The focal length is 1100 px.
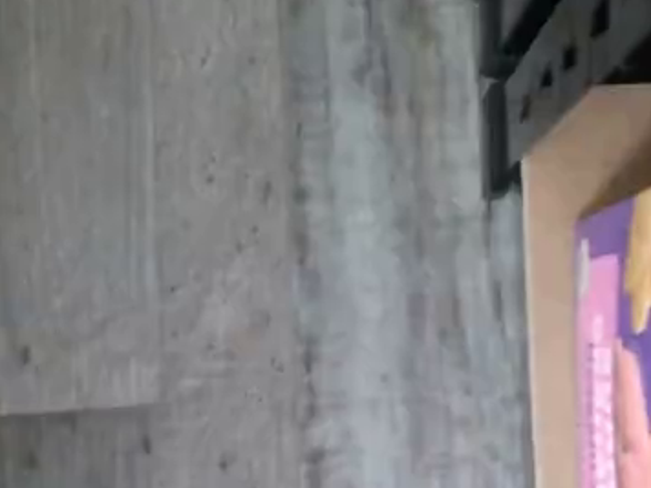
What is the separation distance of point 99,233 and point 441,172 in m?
0.148

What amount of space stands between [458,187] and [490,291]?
0.156ft

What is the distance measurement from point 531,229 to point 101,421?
0.642 feet

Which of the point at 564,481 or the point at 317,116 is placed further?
the point at 317,116

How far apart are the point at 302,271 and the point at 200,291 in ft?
0.144

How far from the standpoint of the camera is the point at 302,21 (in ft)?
1.584

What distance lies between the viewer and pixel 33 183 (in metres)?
0.475

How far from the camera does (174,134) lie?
0.478m

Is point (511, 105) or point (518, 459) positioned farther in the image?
point (518, 459)

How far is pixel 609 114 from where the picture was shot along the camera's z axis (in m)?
0.405

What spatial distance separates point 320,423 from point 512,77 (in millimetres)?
165

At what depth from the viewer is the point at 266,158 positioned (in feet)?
1.565

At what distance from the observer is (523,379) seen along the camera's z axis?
1.539 ft

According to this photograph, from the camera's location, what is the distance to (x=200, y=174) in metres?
0.476

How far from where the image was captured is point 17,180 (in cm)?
47.5

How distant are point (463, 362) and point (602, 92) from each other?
133mm

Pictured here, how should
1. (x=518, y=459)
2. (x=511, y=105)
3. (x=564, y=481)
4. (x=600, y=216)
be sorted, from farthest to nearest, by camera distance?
(x=518, y=459)
(x=511, y=105)
(x=564, y=481)
(x=600, y=216)

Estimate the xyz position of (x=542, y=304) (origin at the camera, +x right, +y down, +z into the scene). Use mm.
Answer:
(79, 22, 400)

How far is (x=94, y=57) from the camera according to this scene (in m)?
0.481

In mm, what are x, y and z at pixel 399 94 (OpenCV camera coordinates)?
(32, -66, 480)

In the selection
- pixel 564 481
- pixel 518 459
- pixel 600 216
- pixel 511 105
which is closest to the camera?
pixel 600 216

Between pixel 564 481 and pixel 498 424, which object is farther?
pixel 498 424

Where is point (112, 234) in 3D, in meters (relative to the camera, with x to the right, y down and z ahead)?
(-0.090, -0.004, 0.473)
